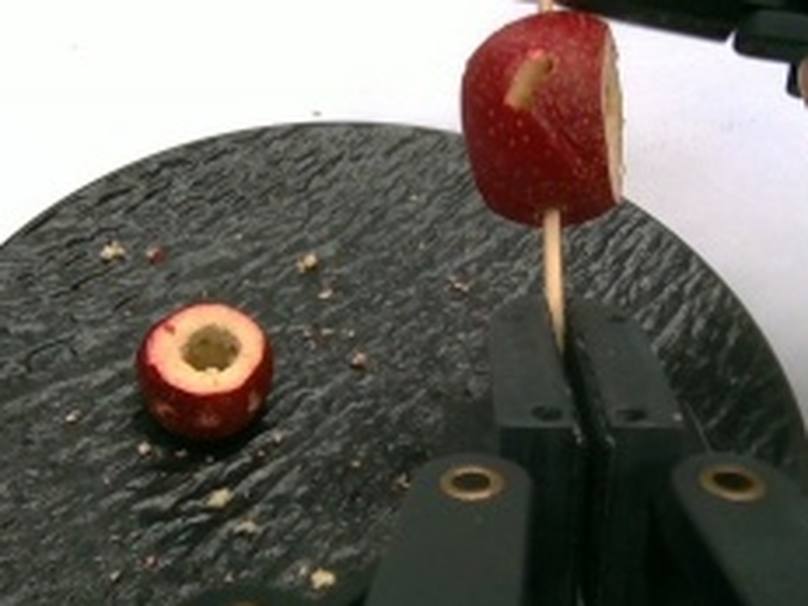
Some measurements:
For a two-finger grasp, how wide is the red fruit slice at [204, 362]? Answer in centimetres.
About 2.8cm.

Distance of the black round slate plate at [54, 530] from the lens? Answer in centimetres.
About 15.1cm.

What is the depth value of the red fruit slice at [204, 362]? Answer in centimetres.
About 17.6cm.

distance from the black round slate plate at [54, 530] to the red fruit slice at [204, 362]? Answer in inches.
About 1.8in.

